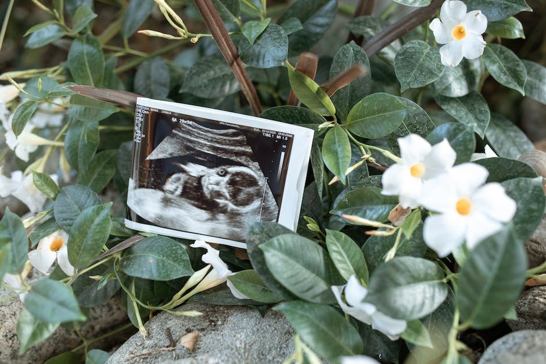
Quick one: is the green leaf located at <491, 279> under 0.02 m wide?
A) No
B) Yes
A
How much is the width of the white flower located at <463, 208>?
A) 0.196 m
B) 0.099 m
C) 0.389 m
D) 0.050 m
D
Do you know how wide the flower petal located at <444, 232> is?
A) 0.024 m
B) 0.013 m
A
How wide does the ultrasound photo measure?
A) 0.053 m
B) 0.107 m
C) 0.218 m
B
